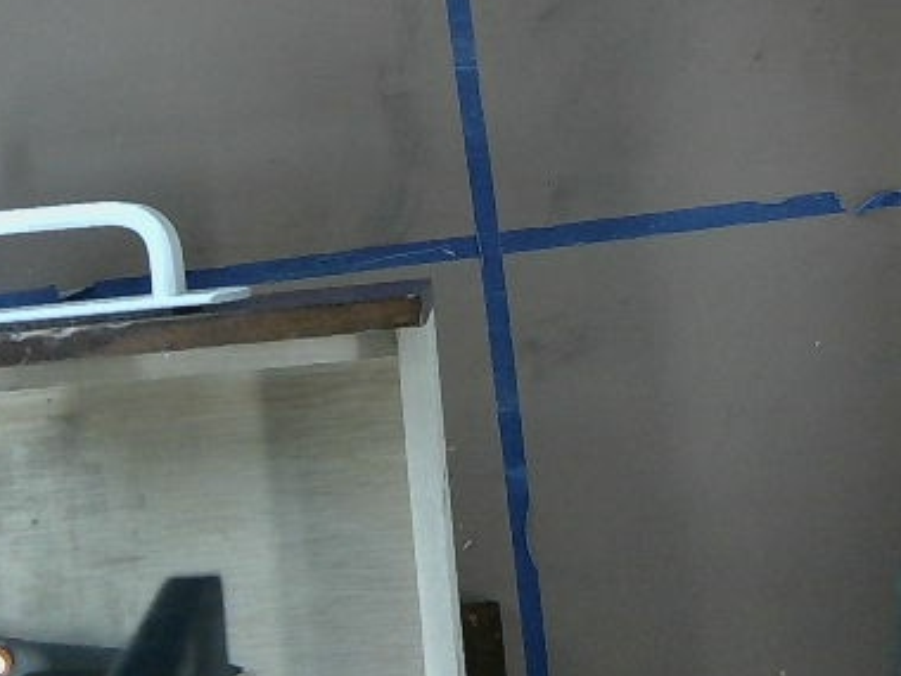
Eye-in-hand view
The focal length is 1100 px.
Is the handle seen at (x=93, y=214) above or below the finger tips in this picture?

above

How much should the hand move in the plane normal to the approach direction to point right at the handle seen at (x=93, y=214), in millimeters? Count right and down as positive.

[-126, -35]

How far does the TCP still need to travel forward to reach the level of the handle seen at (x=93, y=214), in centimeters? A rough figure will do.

18

